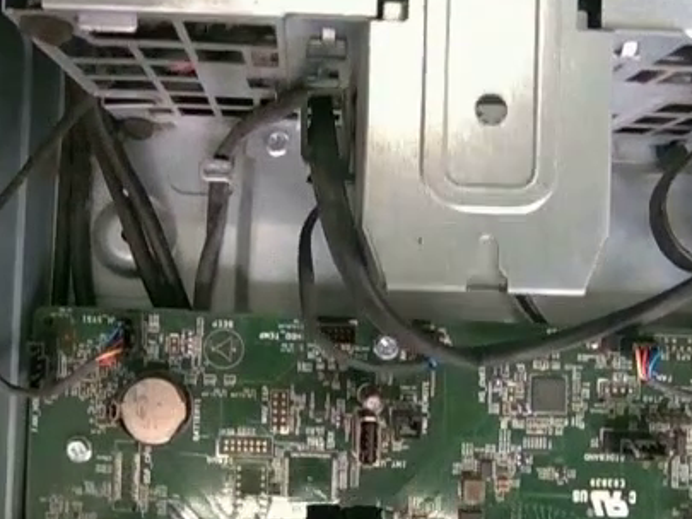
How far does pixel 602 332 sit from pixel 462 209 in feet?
0.320

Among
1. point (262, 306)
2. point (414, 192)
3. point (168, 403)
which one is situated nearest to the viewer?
point (414, 192)

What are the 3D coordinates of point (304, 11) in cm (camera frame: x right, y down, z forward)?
(-0.8, -4.9, 13.5)

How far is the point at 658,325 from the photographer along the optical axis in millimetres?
226

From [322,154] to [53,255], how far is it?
0.118 meters

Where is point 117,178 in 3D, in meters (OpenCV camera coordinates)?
(-0.074, -0.026, 0.215)

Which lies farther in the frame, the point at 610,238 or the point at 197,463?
the point at 610,238

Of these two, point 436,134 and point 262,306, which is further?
point 262,306

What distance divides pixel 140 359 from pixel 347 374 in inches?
2.54

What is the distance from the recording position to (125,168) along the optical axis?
0.214 m

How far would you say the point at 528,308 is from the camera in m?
0.220

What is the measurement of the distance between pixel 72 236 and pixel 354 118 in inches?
4.73

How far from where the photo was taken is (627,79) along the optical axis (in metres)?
0.171

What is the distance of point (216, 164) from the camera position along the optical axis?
0.728 feet

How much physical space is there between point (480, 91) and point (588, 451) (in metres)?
0.134

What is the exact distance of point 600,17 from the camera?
0.459 feet

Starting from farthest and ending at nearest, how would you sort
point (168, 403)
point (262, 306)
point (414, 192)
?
point (262, 306), point (168, 403), point (414, 192)

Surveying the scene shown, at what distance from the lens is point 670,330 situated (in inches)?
8.75

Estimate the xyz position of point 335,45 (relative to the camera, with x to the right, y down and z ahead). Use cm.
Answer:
(-0.2, -4.5, 14.5)

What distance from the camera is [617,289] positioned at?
0.761 ft

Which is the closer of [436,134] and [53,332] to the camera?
[436,134]

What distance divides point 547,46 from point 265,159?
0.369 ft

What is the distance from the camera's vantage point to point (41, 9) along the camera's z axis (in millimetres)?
133
